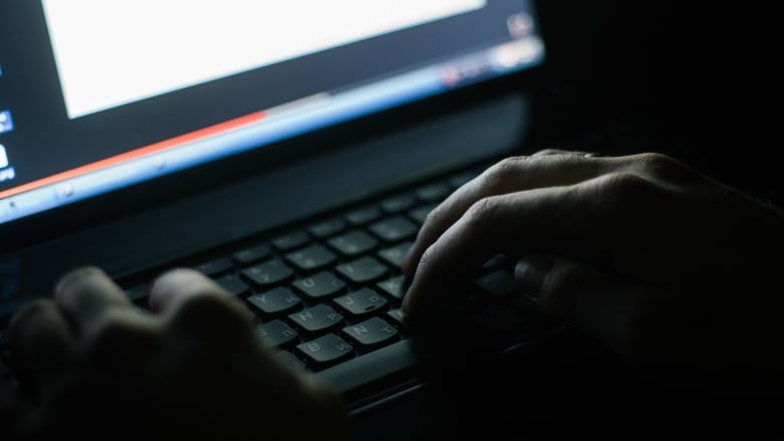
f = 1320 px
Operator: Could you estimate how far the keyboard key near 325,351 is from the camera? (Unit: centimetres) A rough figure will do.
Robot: 40 cm.
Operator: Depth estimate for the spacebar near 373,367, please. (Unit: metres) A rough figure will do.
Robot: 0.39 m.
